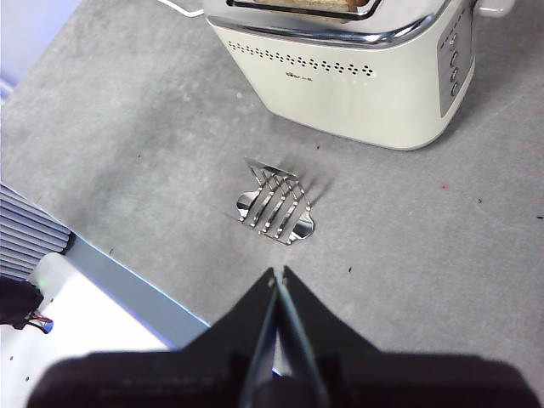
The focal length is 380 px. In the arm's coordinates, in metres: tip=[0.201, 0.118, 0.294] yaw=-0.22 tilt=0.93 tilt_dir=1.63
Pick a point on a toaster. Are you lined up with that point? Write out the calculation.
Toaster: at (357, 76)
Going straight down, the gripper lands at: (379, 377)
Gap right in the image ≈ 0.024 m, after correcting for the viewing angle (in raw pixels, the point is left of the landing spot)
Gap up in the image ≈ 0.229 m
Image right, in the arm's axes = (cos(yaw), sin(yaw)) = (cos(-0.22), sin(-0.22)) = (0.976, -0.218)
Image up, in the arm's axes = (-sin(yaw), cos(yaw)) = (0.218, 0.976)
Move = gap right * image right + gap up * image up = 0.024 * (0.976, -0.218) + 0.229 * (0.218, 0.976) = (0.073, 0.218) m
Target = tip + move = (0.201, 0.118) + (0.073, 0.218) = (0.274, 0.336) m
Distance to move = sqrt(0.073^2 + 0.218^2) = 0.230 m
Lined up (within 0.02 m)? 0.230 >= 0.02, so no
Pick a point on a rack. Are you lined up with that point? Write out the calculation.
Rack: at (274, 205)
Going straight down, the gripper lands at: (379, 377)
Gap right in the image ≈ -0.105 m
Gap up in the image ≈ 0.198 m
Image right, in the arm's axes = (cos(yaw), sin(yaw)) = (cos(-0.22), sin(-0.22)) = (0.976, -0.218)
Image up, in the arm's axes = (-sin(yaw), cos(yaw)) = (0.218, 0.976)
Move = gap right * image right + gap up * image up = -0.105 * (0.976, -0.218) + 0.198 * (0.218, 0.976) = (-0.059, 0.216) m
Target = tip + move = (0.201, 0.118) + (-0.059, 0.216) = (0.142, 0.334) m
Distance to move = sqrt((-0.059)^2 + 0.216^2) = 0.224 m
Lined up (within 0.02 m)? 0.224 >= 0.02, so no
